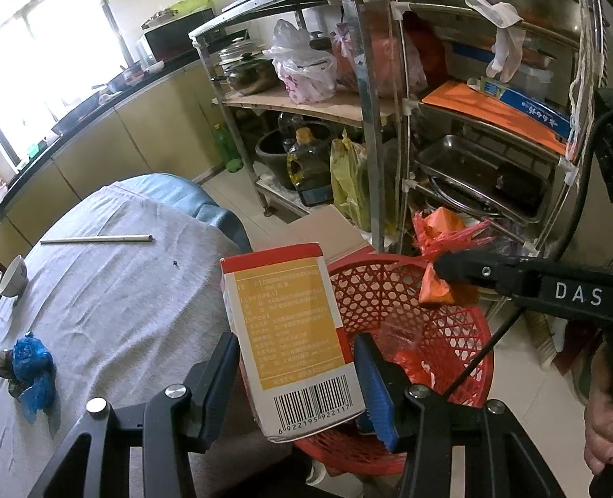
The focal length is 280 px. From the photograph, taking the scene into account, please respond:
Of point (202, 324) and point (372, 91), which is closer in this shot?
point (202, 324)

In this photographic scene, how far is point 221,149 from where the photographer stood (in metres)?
1.536

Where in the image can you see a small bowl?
[13, 274]

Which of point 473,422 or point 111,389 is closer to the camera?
point 473,422

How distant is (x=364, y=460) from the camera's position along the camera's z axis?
0.623 feet

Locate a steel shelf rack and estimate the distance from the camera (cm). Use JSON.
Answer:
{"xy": [388, 108], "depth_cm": 48.9}

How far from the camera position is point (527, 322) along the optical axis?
66.9cm

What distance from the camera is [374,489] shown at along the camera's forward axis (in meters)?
0.463

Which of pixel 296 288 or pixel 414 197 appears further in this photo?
pixel 414 197

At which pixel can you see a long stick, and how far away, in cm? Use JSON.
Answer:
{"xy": [97, 239], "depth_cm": 40.1}

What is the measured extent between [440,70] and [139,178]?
76.9 centimetres

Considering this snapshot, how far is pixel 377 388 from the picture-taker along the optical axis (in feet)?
0.266

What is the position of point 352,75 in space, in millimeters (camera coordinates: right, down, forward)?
(108, -393, 533)

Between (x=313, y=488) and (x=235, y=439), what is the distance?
11.5 cm

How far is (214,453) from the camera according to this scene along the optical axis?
6.73 inches

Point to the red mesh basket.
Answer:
(451, 341)

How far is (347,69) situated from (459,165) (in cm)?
33.4

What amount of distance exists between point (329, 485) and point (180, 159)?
1649 mm

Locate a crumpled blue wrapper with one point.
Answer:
(32, 370)

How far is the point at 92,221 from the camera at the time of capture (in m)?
0.465

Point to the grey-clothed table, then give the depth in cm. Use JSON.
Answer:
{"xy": [115, 301], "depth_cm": 29.4}

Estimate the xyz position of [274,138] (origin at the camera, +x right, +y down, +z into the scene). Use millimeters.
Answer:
(-120, -435, 1026)

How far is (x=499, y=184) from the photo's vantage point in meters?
0.484
